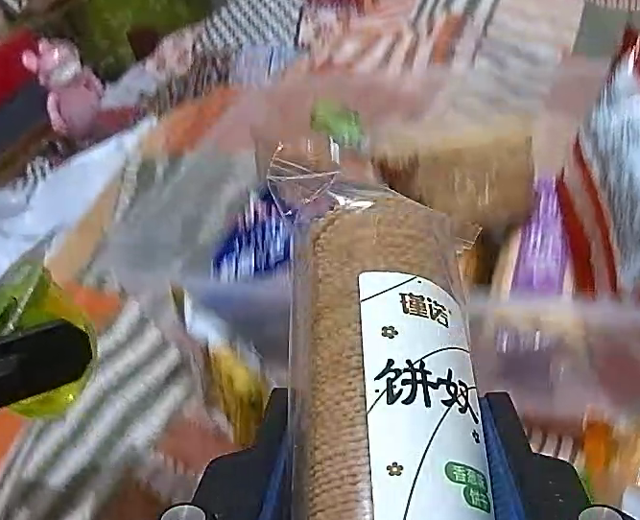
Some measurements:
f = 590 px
**Question:** does the point at (133, 341) exceed 100 millimeters in distance from the camera
Reply YES or NO.
**Answer:** YES

**Question:** does the point at (145, 515) exceed 500 millimeters in distance from the camera
Reply YES or NO.
**Answer:** NO

**Question:** does the point at (95, 233) exceed 300 millimeters in distance from the camera
Reply YES or NO.
**Answer:** YES

**Question:** does the point at (106, 376) exceed 220 millimeters in distance from the camera
Reply YES or NO.
**Answer:** YES

**Question:** does the point at (396, 406) exceed 200 millimeters in distance from the camera
Reply YES or NO.
**Answer:** NO

**Question:** does the point at (573, 518) exceed 120 millimeters in distance from the camera
Reply YES or NO.
**Answer:** NO

**Question:** Please report the distance between the lens and the point at (99, 389). Use millimetres. A rough figure will do. Just the number.
**Answer:** 302

